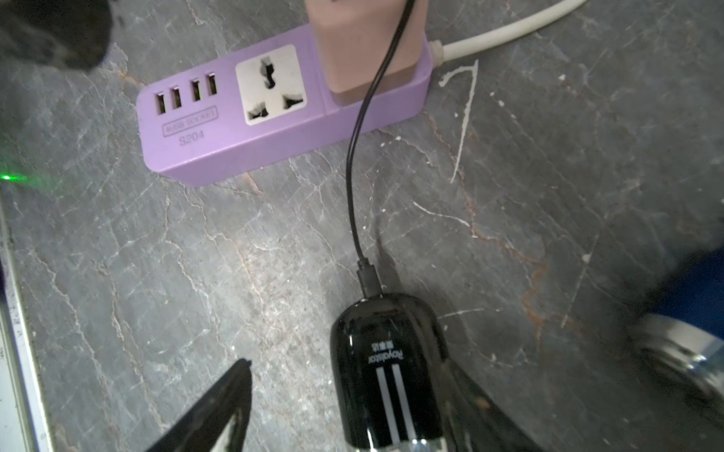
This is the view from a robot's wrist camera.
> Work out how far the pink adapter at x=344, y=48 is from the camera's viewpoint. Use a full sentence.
The distance between the lens and the pink adapter at x=344, y=48 is 9.2 cm.
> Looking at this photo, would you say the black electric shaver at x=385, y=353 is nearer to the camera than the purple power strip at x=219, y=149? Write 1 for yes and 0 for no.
1
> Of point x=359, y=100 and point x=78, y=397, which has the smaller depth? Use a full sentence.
Of point x=359, y=100 and point x=78, y=397, the one in front from the camera's view is point x=359, y=100.
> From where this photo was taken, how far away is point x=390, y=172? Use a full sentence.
The range from the camera to point x=390, y=172 is 15.0 cm.
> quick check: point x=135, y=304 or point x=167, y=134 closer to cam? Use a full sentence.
Of point x=167, y=134 and point x=135, y=304, the one nearer the lens is point x=167, y=134.
